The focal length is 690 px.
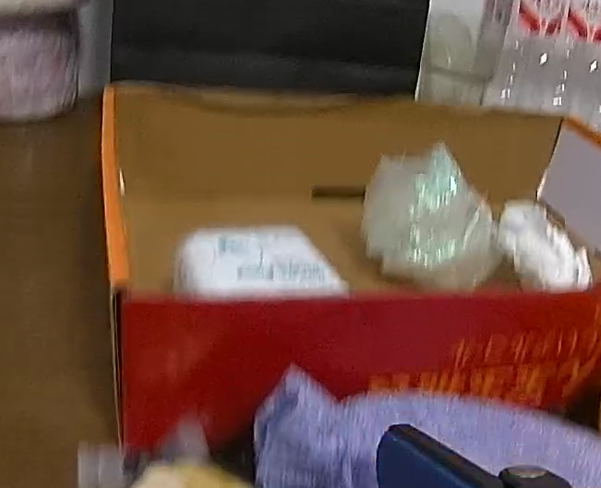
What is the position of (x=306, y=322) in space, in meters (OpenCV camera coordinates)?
(0.002, 0.025, 0.222)

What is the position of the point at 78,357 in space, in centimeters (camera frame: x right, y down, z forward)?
(-9.4, 4.9, 28.3)

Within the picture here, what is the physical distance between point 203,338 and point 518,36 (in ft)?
1.781

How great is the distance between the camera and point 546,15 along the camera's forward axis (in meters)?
0.628

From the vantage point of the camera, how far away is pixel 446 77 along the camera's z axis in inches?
25.37

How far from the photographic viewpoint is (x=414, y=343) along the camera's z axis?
0.239 m

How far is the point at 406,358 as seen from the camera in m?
0.242

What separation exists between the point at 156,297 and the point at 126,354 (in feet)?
0.079

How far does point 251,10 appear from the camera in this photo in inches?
20.72

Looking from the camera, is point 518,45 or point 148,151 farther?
point 518,45

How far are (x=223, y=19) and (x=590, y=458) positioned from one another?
0.430m

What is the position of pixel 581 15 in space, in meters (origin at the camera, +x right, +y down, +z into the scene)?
(0.293, -0.227, 0.635)

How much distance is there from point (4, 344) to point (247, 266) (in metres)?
0.114

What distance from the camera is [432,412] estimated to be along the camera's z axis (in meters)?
0.235

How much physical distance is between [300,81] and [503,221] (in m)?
0.255

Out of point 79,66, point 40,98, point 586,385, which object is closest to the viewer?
point 586,385

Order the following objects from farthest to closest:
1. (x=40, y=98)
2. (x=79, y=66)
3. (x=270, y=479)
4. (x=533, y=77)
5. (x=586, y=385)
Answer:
1. (x=533, y=77)
2. (x=79, y=66)
3. (x=40, y=98)
4. (x=586, y=385)
5. (x=270, y=479)

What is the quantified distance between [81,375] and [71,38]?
0.374m

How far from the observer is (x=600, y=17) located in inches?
25.12

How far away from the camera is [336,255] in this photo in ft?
1.297

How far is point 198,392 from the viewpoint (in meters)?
0.228

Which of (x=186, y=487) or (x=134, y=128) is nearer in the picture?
(x=186, y=487)
